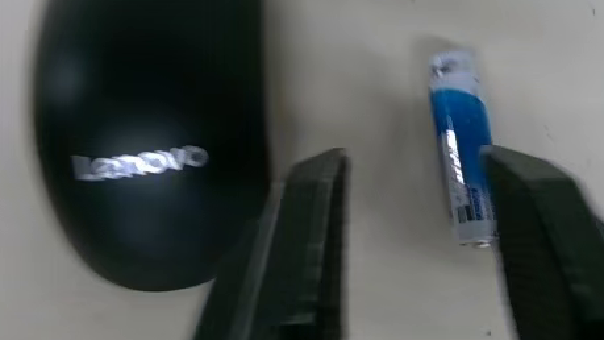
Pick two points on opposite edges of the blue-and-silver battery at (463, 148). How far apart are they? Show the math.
Real span: about 1.2 cm
Edge pixels: (441, 153), (490, 144)
Span in the image = sqrt((490 - 441)^2 + (153 - 144)^2) = 50 px
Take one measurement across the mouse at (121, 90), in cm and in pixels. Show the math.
Real span: about 5.4 cm
Edge pixels: (31, 92), (263, 89)
Span in the image = sqrt((263 - 31)^2 + (92 - 89)^2) = 232 px
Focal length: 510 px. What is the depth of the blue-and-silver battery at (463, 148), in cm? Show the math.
Distance from the camera = focal length * real span / span in the image = 510 * 1.2 / 50 = 12.2 cm
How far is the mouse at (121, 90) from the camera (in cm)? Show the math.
Distance from the camera = focal length * real span / span in the image = 510 * 5.4 / 232 = 11.9 cm
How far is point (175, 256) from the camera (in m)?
0.113
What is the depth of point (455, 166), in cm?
12.6
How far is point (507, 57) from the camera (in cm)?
14.5
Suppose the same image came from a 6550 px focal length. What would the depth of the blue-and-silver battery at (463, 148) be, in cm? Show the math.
Distance from the camera = focal length * real span / span in the image = 6550 * 1.2 / 50 = 157.2 cm
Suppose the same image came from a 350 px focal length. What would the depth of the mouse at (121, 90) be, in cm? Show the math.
Distance from the camera = focal length * real span / span in the image = 350 * 5.4 / 232 = 8.1 cm
